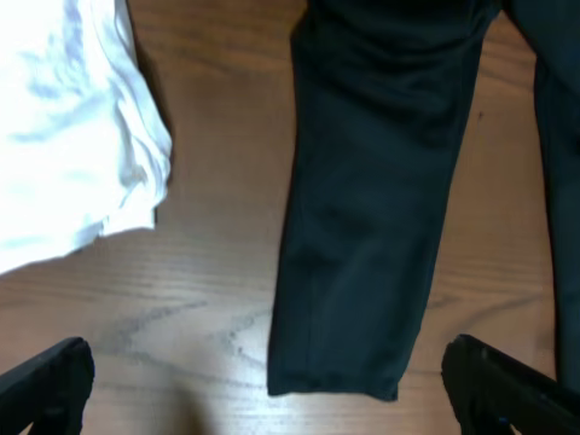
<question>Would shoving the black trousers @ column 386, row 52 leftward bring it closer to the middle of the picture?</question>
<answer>yes</answer>
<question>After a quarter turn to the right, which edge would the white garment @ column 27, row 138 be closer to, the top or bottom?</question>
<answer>top</answer>
